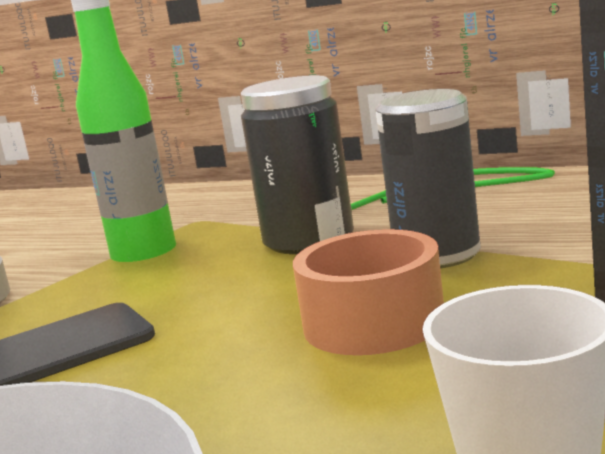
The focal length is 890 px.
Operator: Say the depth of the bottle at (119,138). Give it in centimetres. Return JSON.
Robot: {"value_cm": 74.5}
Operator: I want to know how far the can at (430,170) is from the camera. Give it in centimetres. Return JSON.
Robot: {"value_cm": 62.7}
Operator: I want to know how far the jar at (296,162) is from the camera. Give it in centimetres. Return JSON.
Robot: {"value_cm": 70.1}
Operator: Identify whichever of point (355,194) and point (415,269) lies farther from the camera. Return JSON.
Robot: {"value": "point (355,194)"}
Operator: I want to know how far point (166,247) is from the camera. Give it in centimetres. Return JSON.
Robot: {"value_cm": 78.7}
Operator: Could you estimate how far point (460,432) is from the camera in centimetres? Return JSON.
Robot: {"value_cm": 35.9}
